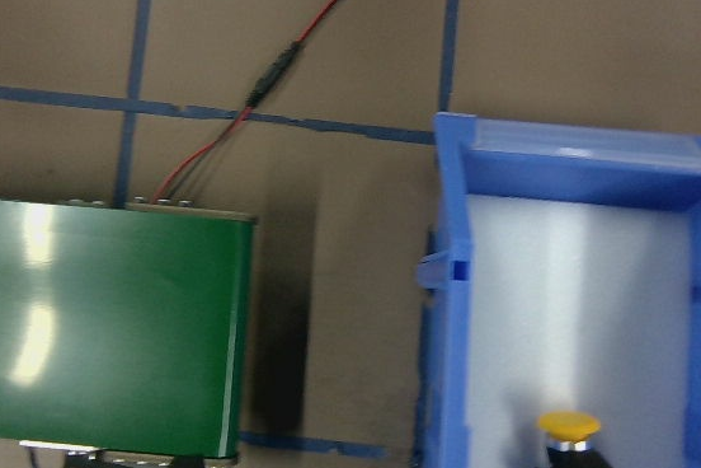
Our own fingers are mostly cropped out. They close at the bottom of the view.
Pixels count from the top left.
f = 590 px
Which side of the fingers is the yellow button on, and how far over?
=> 13.2 centimetres to the right
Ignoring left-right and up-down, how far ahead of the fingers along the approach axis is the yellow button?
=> Approximately 21.4 centimetres
